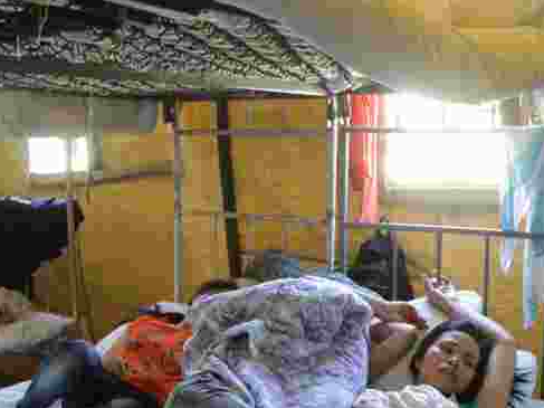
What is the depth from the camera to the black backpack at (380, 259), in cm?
324.4
